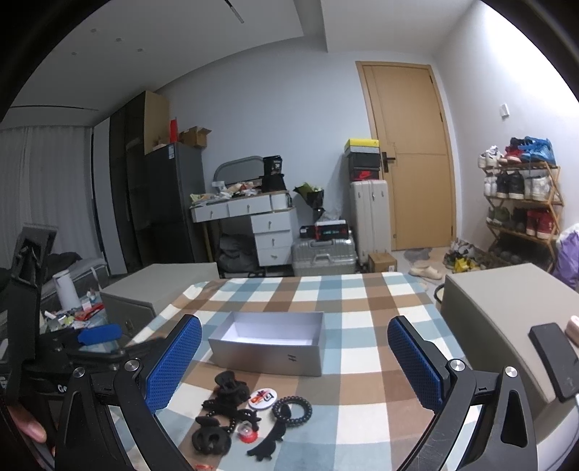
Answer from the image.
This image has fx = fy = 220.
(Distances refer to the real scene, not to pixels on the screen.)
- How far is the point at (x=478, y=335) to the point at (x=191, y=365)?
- They're about 529 millimeters apart.
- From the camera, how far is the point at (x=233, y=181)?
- Close to 2223 millimeters.
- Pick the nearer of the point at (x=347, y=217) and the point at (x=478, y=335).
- The point at (x=478, y=335), by the look of it.
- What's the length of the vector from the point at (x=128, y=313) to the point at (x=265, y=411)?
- Looks like 613 millimeters.
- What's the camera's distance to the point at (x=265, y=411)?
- It's roughly 247 millimeters from the lens.
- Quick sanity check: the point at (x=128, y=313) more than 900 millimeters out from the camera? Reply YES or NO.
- NO
